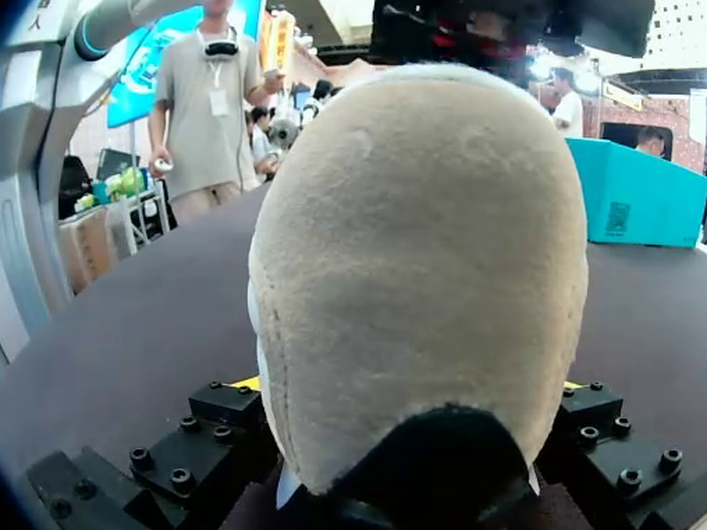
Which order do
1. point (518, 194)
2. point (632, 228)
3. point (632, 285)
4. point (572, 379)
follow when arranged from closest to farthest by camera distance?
point (518, 194), point (572, 379), point (632, 285), point (632, 228)

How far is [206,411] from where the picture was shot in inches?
2.78

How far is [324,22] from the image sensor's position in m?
5.16

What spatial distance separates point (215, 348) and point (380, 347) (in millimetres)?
159

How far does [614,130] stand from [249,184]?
6.27 m

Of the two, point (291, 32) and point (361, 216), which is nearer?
point (361, 216)

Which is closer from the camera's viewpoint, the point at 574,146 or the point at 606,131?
the point at 574,146

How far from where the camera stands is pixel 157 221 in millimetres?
1820

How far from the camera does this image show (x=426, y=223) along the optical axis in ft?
0.15

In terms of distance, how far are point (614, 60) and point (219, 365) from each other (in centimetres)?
720.1

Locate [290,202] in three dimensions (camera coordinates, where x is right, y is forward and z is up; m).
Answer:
(-0.012, 0.054, 0.012)

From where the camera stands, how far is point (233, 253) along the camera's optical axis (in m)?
0.32

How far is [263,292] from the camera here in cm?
5.6

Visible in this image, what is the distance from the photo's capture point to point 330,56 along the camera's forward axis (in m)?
5.96

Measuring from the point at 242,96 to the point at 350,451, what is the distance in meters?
1.29

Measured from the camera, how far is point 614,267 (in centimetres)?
22.3

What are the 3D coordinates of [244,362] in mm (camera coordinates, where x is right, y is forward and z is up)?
(-66, 157, -56)

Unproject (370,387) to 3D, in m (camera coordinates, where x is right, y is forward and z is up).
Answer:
(0.002, 0.048, -0.021)

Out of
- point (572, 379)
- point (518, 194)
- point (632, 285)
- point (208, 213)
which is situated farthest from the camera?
point (208, 213)

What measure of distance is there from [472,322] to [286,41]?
583.0cm

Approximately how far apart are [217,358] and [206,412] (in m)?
0.10

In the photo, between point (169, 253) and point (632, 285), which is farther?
point (169, 253)

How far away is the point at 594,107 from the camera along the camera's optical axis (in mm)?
3757
